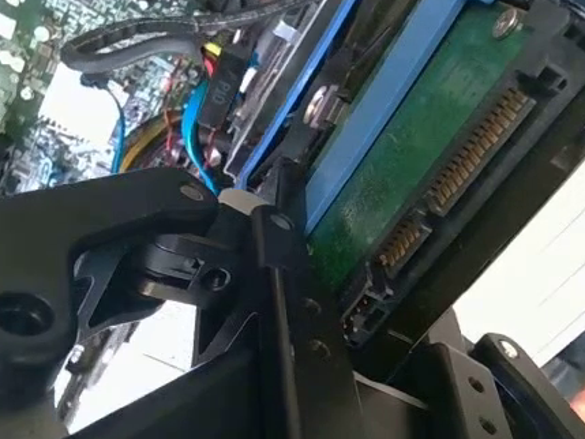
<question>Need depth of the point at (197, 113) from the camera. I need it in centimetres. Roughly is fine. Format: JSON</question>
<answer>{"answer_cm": 25}</answer>
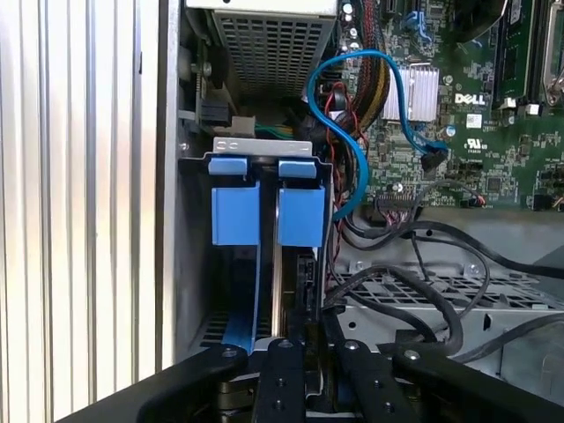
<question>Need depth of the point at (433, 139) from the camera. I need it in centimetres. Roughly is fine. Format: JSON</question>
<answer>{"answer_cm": 30}</answer>
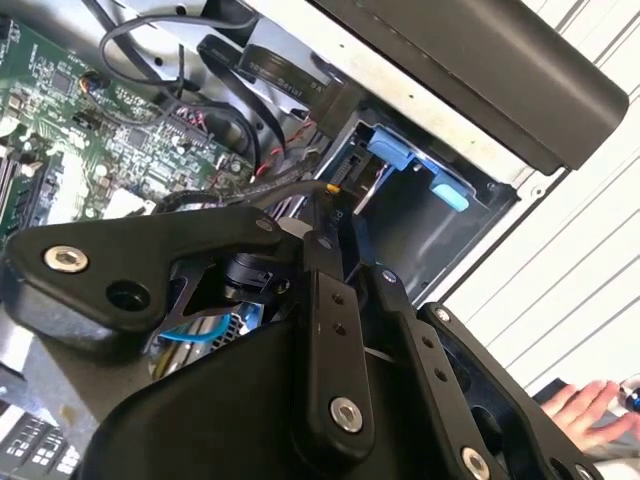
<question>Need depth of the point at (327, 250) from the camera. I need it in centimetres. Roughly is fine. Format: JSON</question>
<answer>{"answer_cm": 12}</answer>
